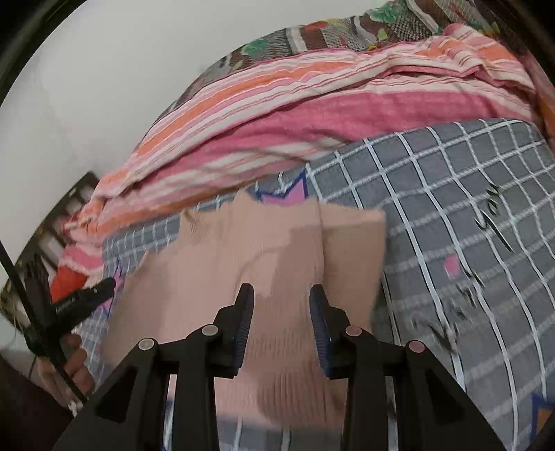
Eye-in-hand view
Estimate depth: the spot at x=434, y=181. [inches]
Its depth is about 7.5 inches.
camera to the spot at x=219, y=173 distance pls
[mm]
Maybe 331 millimeters.
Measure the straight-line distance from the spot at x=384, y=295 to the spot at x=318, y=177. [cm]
It's about 16.4 centimeters.
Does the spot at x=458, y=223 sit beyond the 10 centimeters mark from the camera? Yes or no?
yes
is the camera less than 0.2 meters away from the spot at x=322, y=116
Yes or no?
no
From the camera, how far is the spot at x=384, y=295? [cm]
Estimated at 16.1 centimeters.
